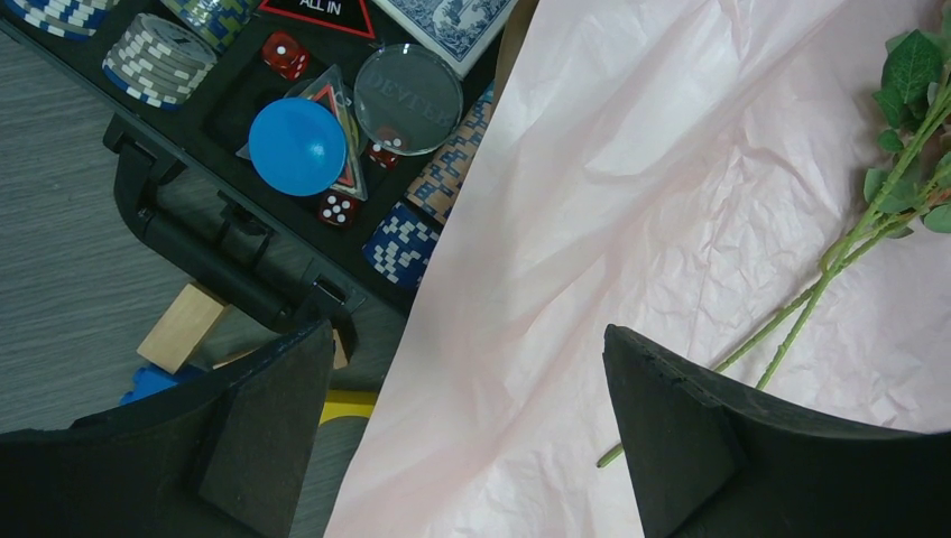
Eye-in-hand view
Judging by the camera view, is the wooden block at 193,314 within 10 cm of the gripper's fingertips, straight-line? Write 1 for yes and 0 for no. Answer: 0
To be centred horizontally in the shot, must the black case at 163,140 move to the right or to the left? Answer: right
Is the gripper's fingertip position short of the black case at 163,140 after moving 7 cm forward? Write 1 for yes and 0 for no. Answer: 1
